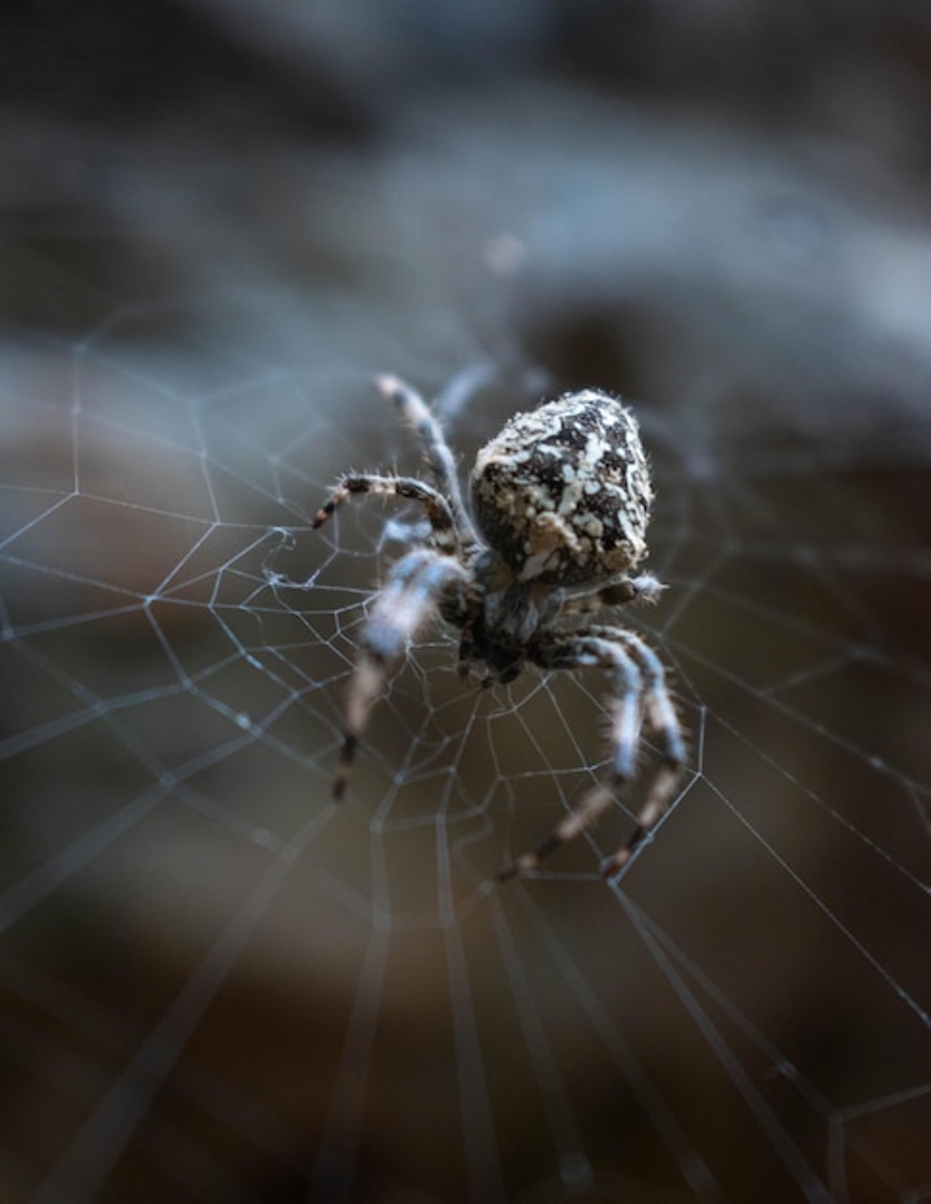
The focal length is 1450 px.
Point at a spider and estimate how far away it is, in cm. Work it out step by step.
Position in the image: (528, 581)
Edge pixels: (401, 381), (616, 874)
Apparent span = √((616 - 401)² + (874 - 381)²) = 538 px
Real span ≈ 2.5 cm
Distance = focal length · real span / apparent span = 1450 · 2.5 / 538 = 6.7 cm
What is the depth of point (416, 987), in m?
0.080
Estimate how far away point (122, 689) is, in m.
0.079
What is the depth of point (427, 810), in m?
0.082
